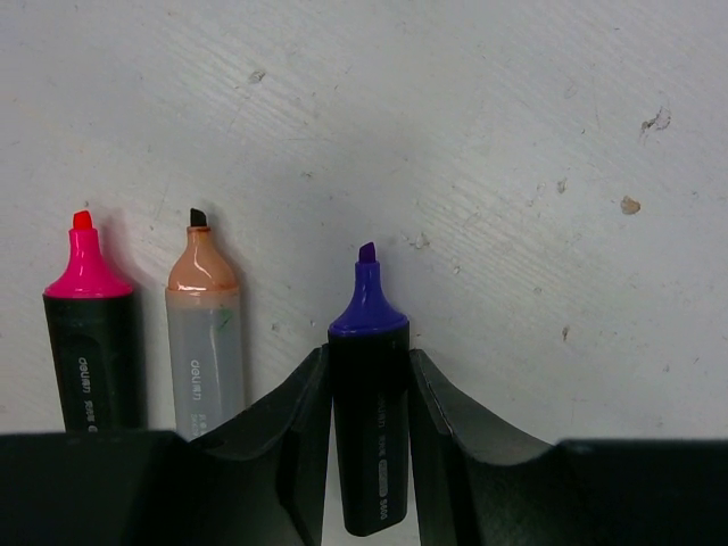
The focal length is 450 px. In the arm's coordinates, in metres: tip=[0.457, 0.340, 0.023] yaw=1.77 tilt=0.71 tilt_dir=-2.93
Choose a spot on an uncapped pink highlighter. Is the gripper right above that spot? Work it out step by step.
Uncapped pink highlighter: at (91, 330)
Where the gripper would land: (368, 333)
Gap right in the image ~ -0.088 m
Gap up in the image ~ 0.003 m
Image right, in the arm's axes = (cos(yaw), sin(yaw)) = (cos(1.77), sin(1.77)) = (-0.198, 0.980)
Image up, in the arm's axes = (-sin(yaw), cos(yaw)) = (-0.980, -0.198)
Move = gap right * image right + gap up * image up = -0.088 * (-0.198, 0.980) + 0.003 * (-0.980, -0.198) = (0.014, -0.087) m
New position = tip + move = (0.457, 0.340) + (0.014, -0.087) = (0.471, 0.253) m
Length of the move = sqrt(0.014**2 + (-0.087)**2) = 0.088 m
Lined up (within 0.02 m)? 0.088 >= 0.02, so no
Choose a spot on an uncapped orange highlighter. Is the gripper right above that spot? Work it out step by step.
Uncapped orange highlighter: at (205, 330)
Where the gripper would land: (368, 333)
Gap right in the image ~ -0.053 m
Gap up in the image ~ 0.002 m
Image right, in the arm's axes = (cos(yaw), sin(yaw)) = (cos(1.77), sin(1.77)) = (-0.198, 0.980)
Image up, in the arm's axes = (-sin(yaw), cos(yaw)) = (-0.980, -0.198)
Move = gap right * image right + gap up * image up = -0.053 * (-0.198, 0.980) + 0.002 * (-0.980, -0.198) = (0.009, -0.052) m
New position = tip + move = (0.457, 0.340) + (0.009, -0.052) = (0.466, 0.288) m
Length of the move = sqrt(0.009**2 + (-0.052)**2) = 0.053 m
Lined up (within 0.02 m)? 0.053 >= 0.02, so no
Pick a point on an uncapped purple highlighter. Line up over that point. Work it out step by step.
Uncapped purple highlighter: at (369, 410)
Where the gripper would land: (368, 333)
Gap right in the image ~ 0.000 m
Gap up in the image ~ -0.022 m
Image right, in the arm's axes = (cos(yaw), sin(yaw)) = (cos(1.77), sin(1.77)) = (-0.198, 0.980)
Image up, in the arm's axes = (-sin(yaw), cos(yaw)) = (-0.980, -0.198)
Move = gap right * image right + gap up * image up = 0.000 * (-0.198, 0.980) + (-0.022) * (-0.980, -0.198) = (0.022, 0.004) m
New position = tip + move = (0.457, 0.340) + (0.022, 0.004) = (0.479, 0.344) m
Length of the move = sqrt(0.022**2 + 0.004**2) = 0.022 m
Lined up before moving (within 0.02 m)? 0.022 >= 0.02, so no
